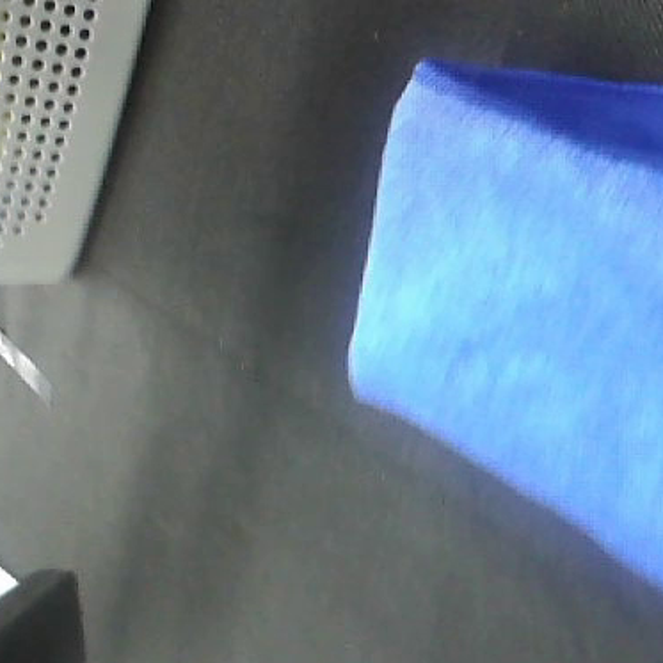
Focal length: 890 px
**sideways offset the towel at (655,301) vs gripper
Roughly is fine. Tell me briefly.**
Probably 0.07 metres to the right.

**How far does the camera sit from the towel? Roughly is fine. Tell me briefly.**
0.22 metres from the camera.

